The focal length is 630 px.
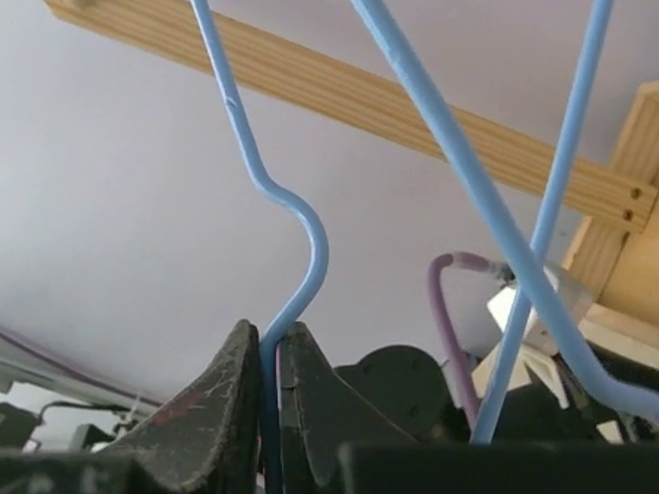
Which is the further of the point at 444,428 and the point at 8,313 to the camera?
the point at 8,313

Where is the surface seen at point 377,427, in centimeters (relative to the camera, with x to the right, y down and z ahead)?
(0.6, 2.4, 8.6)

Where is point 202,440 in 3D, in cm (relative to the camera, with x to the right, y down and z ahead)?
(-1.6, 2.4, 7.7)

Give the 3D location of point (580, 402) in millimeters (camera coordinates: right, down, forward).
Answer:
(139, 87, 360)

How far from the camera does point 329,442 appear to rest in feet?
0.256

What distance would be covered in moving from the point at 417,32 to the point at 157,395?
614 mm

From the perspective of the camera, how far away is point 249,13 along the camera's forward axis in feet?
1.961

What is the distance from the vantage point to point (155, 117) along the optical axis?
2.165ft

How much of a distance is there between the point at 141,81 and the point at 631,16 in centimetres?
48.2

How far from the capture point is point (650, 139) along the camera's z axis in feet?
2.073

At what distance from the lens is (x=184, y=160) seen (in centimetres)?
68.9

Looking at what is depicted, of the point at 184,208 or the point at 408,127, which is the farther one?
the point at 184,208

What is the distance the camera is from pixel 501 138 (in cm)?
57.6

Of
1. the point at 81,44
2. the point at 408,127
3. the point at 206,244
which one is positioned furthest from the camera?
the point at 206,244

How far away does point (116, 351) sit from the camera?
2.817ft

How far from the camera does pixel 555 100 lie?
0.654 meters

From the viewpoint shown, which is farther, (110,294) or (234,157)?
(110,294)

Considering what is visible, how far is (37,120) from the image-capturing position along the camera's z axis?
66.3 cm

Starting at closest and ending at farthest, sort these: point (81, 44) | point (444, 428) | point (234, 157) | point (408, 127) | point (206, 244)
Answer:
point (444, 428), point (408, 127), point (81, 44), point (234, 157), point (206, 244)

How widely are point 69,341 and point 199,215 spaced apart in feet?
0.947

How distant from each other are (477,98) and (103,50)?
38.2cm

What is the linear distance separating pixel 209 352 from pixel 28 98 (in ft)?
1.308

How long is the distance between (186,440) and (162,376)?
0.854 meters
